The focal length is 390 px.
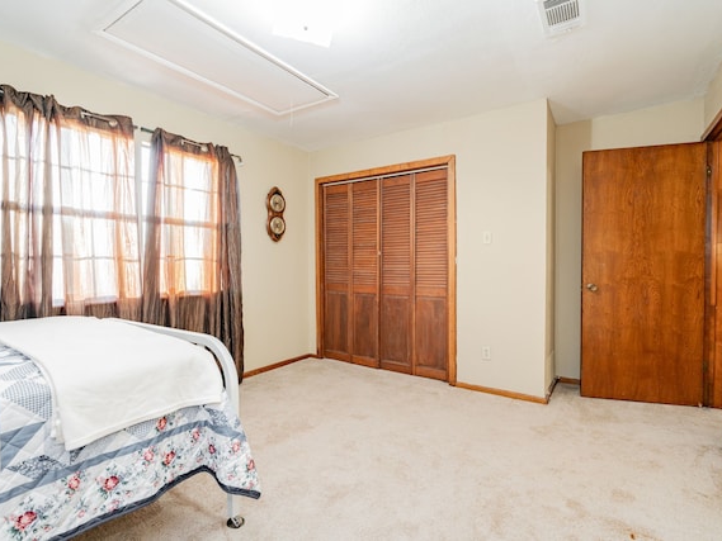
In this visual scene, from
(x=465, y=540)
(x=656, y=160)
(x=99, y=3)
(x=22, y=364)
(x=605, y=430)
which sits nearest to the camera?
(x=22, y=364)

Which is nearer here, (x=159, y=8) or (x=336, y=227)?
(x=159, y=8)

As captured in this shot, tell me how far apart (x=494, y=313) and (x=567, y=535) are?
1846 mm

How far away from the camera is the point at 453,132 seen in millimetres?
3397

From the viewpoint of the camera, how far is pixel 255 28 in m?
2.00

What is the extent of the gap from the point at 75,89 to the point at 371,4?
6.37 ft

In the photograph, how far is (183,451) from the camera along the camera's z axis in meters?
1.39

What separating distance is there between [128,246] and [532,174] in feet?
9.85

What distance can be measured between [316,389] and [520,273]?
193 centimetres

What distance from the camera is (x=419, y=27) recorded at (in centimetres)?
202

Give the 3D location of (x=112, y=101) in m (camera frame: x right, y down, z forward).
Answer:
(-1.69, -1.15, 2.58)

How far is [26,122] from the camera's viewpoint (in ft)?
6.98

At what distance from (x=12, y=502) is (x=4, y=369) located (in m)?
0.40

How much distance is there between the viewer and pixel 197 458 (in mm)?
1431

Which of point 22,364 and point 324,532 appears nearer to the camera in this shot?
point 22,364

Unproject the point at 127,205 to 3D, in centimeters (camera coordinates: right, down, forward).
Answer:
(-160, -44, 260)

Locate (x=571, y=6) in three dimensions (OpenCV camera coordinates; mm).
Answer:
(997, -1253, 1871)

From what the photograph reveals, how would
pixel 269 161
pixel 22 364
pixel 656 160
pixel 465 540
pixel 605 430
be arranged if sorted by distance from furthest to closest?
pixel 269 161, pixel 656 160, pixel 605 430, pixel 465 540, pixel 22 364

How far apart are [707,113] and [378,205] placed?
8.48 feet

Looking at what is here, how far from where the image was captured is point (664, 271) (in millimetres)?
2968

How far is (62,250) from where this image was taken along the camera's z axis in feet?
7.49

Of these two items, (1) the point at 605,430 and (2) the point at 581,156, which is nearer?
(1) the point at 605,430

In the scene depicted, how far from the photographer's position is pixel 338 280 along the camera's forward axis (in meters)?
4.20
